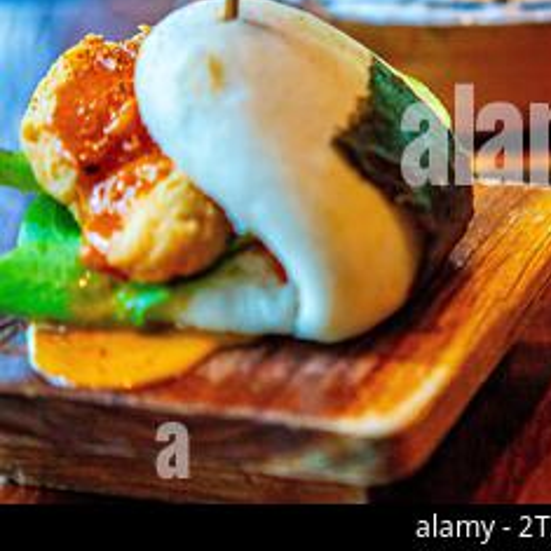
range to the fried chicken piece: 49.2 cm
